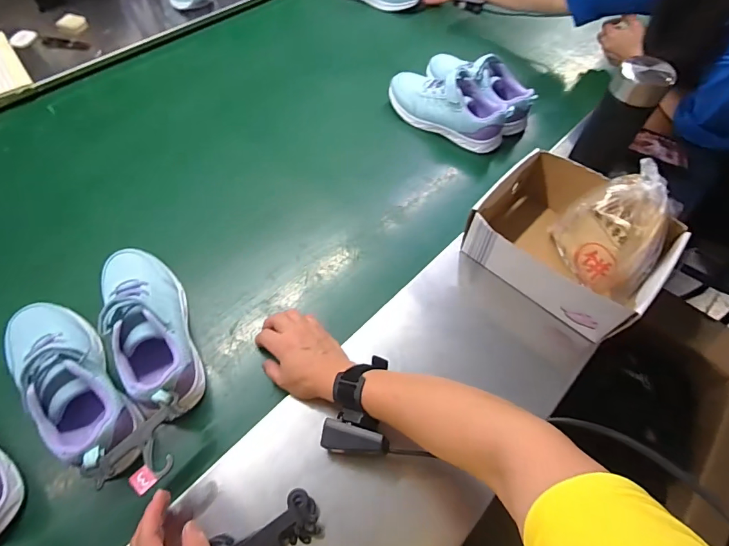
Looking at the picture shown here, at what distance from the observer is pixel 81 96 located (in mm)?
800

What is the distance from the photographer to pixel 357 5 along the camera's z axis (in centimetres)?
106.6

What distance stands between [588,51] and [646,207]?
2.111 ft

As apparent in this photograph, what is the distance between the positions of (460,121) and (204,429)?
0.638 meters

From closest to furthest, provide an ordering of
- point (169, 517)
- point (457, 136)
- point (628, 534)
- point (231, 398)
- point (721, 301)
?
point (628, 534) < point (169, 517) < point (231, 398) < point (457, 136) < point (721, 301)

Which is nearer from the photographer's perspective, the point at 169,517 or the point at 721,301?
the point at 169,517

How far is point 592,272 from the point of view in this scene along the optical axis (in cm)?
55.6

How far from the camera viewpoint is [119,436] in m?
0.435

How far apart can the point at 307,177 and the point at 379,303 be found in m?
0.353

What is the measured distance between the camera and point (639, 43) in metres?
0.809

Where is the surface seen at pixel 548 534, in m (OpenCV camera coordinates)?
(0.108, 0.154, 0.242)

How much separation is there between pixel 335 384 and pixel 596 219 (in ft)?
1.287

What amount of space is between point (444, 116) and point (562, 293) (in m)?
0.398

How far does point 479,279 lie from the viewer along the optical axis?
62.2cm

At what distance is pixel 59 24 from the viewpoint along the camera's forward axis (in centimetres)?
86.7

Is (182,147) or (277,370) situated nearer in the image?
(277,370)

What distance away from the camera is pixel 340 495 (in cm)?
45.2

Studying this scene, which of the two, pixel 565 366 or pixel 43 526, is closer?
pixel 43 526

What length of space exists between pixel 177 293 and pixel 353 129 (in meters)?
0.499

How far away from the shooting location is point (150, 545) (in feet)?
1.163

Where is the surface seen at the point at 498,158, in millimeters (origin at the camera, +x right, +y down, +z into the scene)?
(256, -219, 783)

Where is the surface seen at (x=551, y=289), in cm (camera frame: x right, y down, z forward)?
(24.3, 2.1, 53.4)

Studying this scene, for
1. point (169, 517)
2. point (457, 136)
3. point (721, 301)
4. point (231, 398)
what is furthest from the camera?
point (721, 301)
